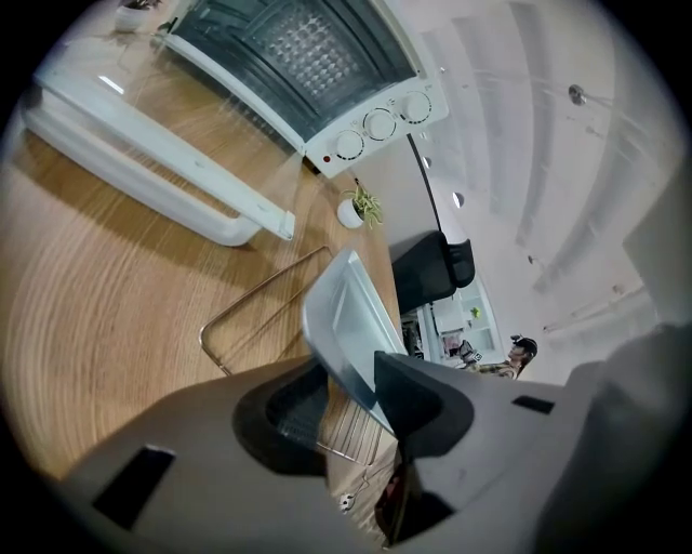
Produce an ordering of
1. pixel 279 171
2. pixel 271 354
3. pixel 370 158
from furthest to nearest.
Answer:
pixel 370 158, pixel 279 171, pixel 271 354

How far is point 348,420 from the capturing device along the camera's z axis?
6.80 inches

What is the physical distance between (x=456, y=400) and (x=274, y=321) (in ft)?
0.488

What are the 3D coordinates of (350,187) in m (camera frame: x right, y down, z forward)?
(0.004, -0.269, 0.472)

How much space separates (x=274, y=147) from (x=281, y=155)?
18 millimetres

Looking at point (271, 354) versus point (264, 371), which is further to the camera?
point (271, 354)

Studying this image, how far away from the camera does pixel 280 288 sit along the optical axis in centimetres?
16.2

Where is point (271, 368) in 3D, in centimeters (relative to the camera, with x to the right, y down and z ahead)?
(-3.8, 4.6, 6.8)

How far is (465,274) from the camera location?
0.919m

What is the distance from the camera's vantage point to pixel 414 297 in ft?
3.384

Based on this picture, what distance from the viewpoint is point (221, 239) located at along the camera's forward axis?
0.371 feet

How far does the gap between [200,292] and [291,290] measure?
0.297ft

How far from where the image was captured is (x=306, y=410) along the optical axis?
67mm

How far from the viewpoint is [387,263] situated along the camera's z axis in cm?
54.4

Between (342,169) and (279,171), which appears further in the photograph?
(342,169)

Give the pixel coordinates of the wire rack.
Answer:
[254,307]

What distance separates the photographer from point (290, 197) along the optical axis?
0.216 m

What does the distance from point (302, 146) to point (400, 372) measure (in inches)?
12.83
